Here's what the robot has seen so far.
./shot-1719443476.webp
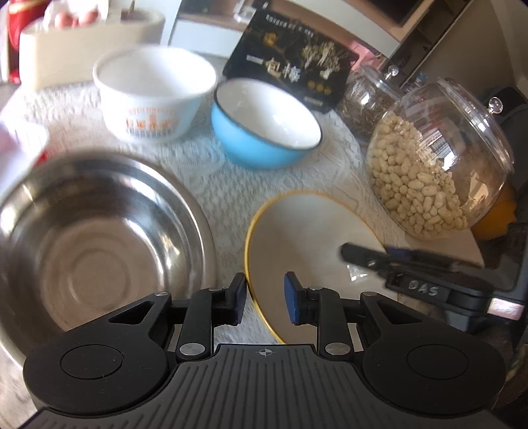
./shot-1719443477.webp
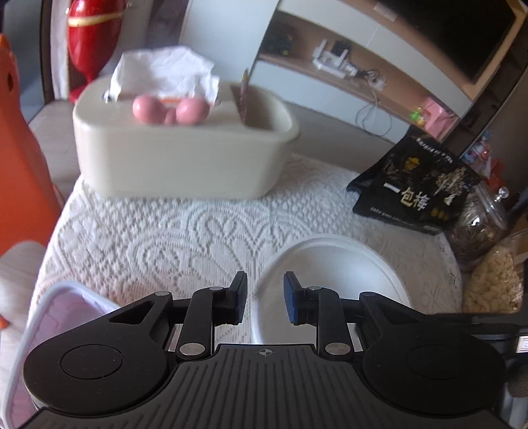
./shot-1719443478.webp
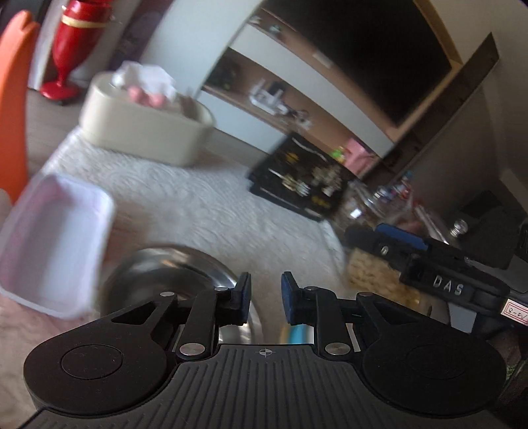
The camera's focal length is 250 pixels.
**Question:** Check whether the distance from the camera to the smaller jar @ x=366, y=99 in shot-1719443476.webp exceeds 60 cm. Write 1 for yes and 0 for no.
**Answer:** 0

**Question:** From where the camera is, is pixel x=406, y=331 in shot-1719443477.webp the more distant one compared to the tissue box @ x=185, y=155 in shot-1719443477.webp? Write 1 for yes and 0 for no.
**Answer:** 0

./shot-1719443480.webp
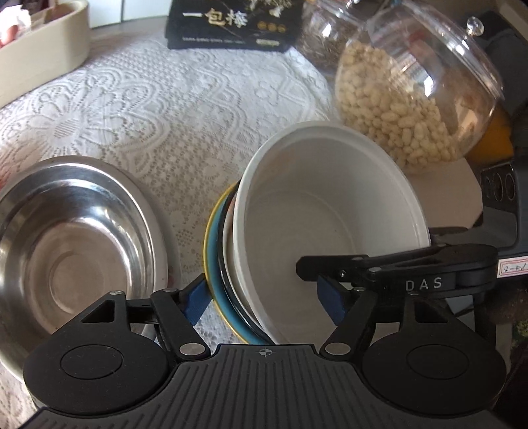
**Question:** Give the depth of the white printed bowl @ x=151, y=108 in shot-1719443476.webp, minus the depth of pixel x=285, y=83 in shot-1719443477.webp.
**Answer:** -115.5 cm.

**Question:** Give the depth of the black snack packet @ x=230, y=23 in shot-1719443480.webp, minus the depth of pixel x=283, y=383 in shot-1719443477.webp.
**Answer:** 27.1 cm.

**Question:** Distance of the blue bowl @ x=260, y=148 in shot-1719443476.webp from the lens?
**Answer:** 24.3 cm.

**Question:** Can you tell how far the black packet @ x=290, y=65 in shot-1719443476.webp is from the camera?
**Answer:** 39.7 cm.

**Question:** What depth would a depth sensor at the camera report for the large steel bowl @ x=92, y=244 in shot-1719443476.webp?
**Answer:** 16.9 cm.

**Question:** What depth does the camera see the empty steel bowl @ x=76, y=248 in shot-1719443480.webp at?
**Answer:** 16.6 cm.

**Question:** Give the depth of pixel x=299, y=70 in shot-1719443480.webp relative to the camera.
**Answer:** 40.1 cm.

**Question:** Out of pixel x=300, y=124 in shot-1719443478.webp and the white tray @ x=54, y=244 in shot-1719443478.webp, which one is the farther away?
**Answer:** Pixel x=300, y=124 in shot-1719443478.webp.

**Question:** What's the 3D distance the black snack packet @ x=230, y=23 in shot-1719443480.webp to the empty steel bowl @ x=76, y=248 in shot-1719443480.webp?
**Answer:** 39.9 cm.

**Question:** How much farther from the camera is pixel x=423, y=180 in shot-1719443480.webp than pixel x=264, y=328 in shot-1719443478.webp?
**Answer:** 8.0 cm.

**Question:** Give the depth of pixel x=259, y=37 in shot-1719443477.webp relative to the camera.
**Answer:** 109.1 cm.

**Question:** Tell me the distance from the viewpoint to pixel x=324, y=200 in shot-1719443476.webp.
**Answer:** 20.7 cm.

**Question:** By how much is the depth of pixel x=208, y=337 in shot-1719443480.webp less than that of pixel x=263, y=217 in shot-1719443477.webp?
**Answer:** 11.4 cm.

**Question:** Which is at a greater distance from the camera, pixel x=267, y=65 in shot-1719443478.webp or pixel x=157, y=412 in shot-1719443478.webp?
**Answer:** Pixel x=267, y=65 in shot-1719443478.webp.

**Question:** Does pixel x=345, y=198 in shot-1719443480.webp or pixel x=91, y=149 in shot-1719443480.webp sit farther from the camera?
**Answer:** Pixel x=91, y=149 in shot-1719443480.webp.

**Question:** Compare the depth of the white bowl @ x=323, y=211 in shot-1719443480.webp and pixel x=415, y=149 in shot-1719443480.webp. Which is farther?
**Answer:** Pixel x=415, y=149 in shot-1719443480.webp.

